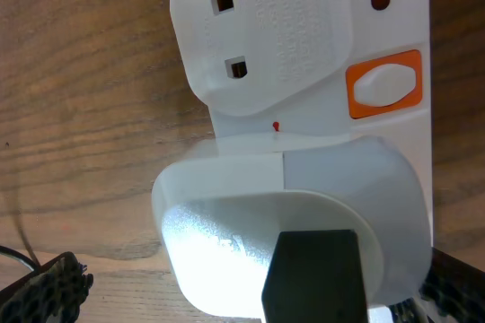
How far past the fingertips, in the pointing direction, is the white adapter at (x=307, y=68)? Give it in m.

0.010 m

In order to align with the white adapter, should the arm translate left or right?

right

In the wrist-mounted camera's frame, is an up or a down shift needed to point at the white adapter?

up

